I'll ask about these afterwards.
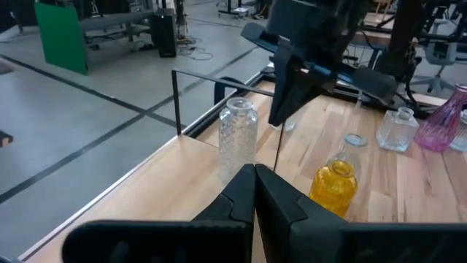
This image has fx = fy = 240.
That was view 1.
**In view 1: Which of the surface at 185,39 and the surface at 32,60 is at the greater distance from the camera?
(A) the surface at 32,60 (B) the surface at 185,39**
B

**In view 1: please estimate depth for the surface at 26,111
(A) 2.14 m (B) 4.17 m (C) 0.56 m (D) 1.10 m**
A

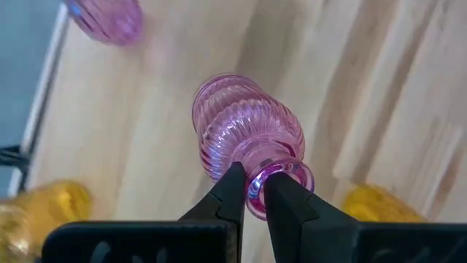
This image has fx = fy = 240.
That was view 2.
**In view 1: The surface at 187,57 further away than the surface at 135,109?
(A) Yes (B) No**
A

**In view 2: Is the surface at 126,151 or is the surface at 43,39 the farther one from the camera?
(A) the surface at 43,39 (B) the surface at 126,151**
A

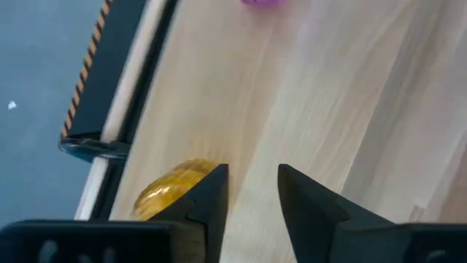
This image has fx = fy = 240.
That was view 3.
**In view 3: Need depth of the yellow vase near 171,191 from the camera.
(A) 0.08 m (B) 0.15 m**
B

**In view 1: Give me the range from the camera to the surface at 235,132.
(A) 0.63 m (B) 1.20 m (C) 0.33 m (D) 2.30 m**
C

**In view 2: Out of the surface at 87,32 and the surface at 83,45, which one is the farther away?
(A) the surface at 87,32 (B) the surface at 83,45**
B

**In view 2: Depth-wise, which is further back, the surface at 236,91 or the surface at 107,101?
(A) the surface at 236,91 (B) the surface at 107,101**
B

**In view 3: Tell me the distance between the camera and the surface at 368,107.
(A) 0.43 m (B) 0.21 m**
B

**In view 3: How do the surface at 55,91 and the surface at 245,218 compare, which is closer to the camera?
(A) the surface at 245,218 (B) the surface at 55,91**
A

